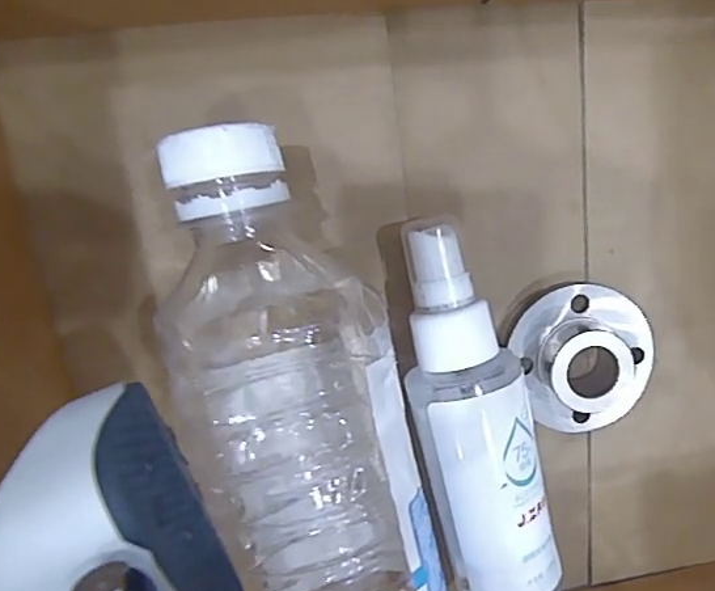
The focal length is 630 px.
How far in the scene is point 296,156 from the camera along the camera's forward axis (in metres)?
0.22

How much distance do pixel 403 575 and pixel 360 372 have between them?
0.223ft

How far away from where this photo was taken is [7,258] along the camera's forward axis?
207 mm

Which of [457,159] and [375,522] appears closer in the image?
[375,522]

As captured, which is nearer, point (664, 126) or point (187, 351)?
point (187, 351)

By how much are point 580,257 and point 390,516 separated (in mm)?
116

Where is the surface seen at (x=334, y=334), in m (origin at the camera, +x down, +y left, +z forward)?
(0.010, 0.006, 0.166)

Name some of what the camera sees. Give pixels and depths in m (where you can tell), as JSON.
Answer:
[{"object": "shiny metal flange", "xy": [586, 357], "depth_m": 0.219}, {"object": "clear empty water bottle", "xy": [297, 442]}, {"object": "small white spray bottle", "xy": [481, 467], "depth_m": 0.195}]

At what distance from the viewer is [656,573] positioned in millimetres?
242

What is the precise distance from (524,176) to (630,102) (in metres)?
0.04

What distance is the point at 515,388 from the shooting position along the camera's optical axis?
0.642 ft

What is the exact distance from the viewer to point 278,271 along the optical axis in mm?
171

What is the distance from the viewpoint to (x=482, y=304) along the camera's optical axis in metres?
0.20

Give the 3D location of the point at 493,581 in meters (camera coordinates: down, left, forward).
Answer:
(0.099, -0.046, 0.203)

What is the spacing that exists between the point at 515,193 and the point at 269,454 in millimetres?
122

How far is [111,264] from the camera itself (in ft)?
0.73

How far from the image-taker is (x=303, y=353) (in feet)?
0.54

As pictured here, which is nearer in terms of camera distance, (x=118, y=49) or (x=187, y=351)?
(x=187, y=351)
